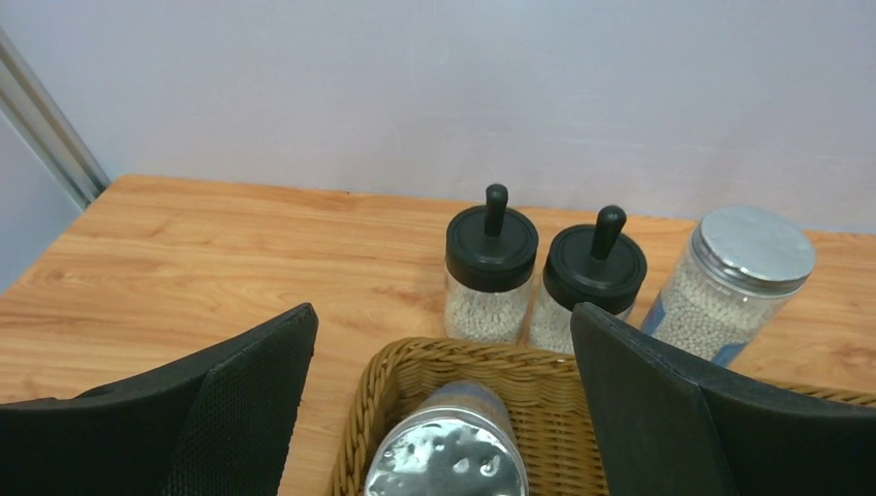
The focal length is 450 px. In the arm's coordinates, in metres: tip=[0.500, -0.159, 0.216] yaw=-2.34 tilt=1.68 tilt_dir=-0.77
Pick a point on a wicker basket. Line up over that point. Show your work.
Wicker basket: pixel (533, 377)
Going straight down, the gripper lands at: (444, 392)
Offset right in the image ≈ 0.058 m
Offset up in the image ≈ 0.060 m
Image right, in the arm's axes = (cos(yaw), sin(yaw)) = (cos(-2.34), sin(-2.34)) = (-0.696, -0.718)
Image up, in the arm's axes = (-sin(yaw), cos(yaw)) = (0.718, -0.696)
Move = offset right · image right + offset up · image up = 0.058 · (-0.696, -0.718) + 0.060 · (0.718, -0.696) = (0.003, -0.083) m
Target = tip + move = (0.500, -0.159) + (0.003, -0.083) = (0.503, -0.242) m
Length of the move = √(0.003² + (-0.083)²) = 0.083 m
Already lined up (within 0.02 m)? 0.083 ≥ 0.02, so no
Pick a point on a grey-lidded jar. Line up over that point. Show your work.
Grey-lidded jar: pixel (597, 264)
Going straight down, the gripper lands at: (444, 392)
Offset right in the image ≈ 0.094 m
Offset up in the image ≈ 0.102 m
Image right, in the arm's axes = (cos(yaw), sin(yaw)) = (cos(-2.34), sin(-2.34)) = (-0.696, -0.718)
Image up, in the arm's axes = (-sin(yaw), cos(yaw)) = (0.718, -0.696)
Move = offset right · image right + offset up · image up = 0.094 · (-0.696, -0.718) + 0.102 · (0.718, -0.696) = (0.008, -0.138) m
Target = tip + move = (0.500, -0.159) + (0.008, -0.138) = (0.508, -0.297) m
Length of the move = √(0.008² + (-0.138)²) = 0.138 m
Already lined up (within 0.02 m)? 0.138 ≥ 0.02, so no
